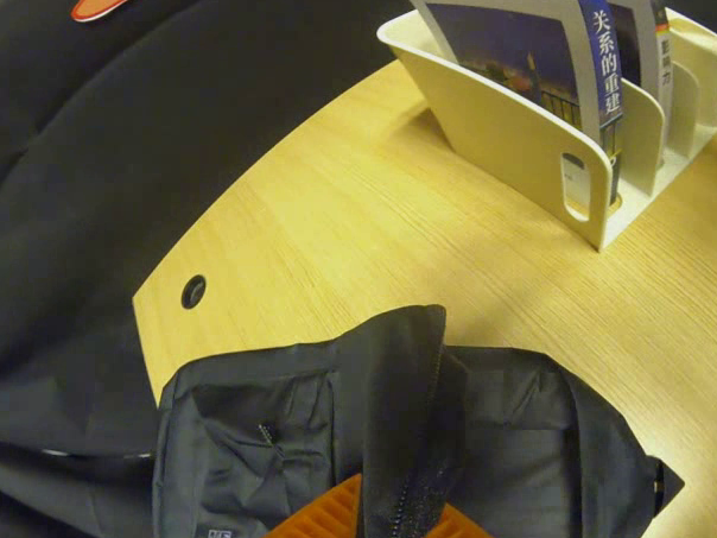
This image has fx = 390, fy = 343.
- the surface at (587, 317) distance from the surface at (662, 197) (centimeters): 17.0
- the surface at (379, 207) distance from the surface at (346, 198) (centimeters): 5.3
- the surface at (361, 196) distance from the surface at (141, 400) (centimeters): 72.1
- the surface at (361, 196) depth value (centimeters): 44.9
